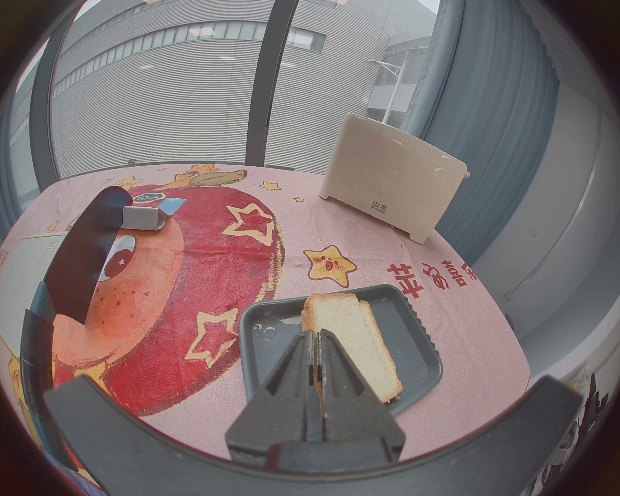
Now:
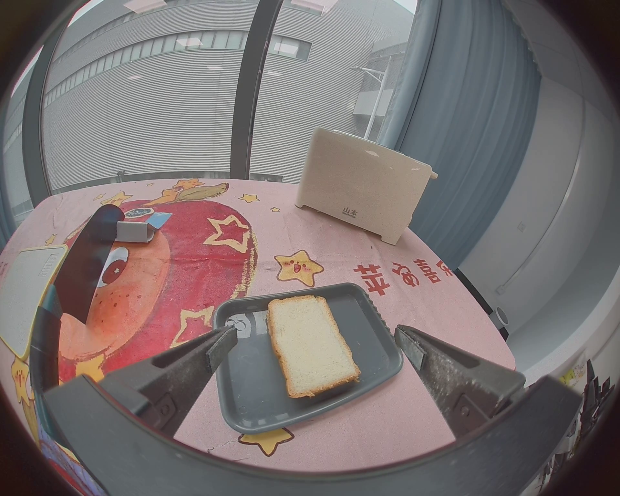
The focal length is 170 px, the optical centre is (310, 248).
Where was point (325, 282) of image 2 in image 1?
[360, 282]
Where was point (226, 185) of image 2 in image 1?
[244, 172]
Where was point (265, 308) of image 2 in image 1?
[299, 311]
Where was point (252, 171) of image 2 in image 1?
[267, 163]
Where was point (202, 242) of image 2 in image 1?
[220, 232]
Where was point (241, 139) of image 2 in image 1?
[257, 126]
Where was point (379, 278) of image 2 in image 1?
[412, 279]
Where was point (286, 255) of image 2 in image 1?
[316, 250]
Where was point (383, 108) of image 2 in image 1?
[401, 102]
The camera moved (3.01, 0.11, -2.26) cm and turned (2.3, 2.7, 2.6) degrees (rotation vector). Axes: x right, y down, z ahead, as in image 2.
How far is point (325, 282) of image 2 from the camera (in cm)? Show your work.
Match in image 1: (360, 282)
Lens distortion: small
Without the rotation = (360, 282) rotated by (-2.3, -2.7, -2.6) degrees = (353, 287)
Disparity in x = 353 - 325 = 28 px
Pixels from centre = 353 - 310 = 43 px
Depth = (focal length * move right - pixels from centre * move ahead) / disparity = (170 * 3.01 - 43 * (-2.26)) / 28 = (511.7 - (-97.18)) / 28 = 608.88 / 28 = 21.7 cm
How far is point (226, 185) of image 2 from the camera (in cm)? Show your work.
Match in image 1: (244, 172)
Lens distortion: too large to triangulate
Depth ~ 36.4 cm
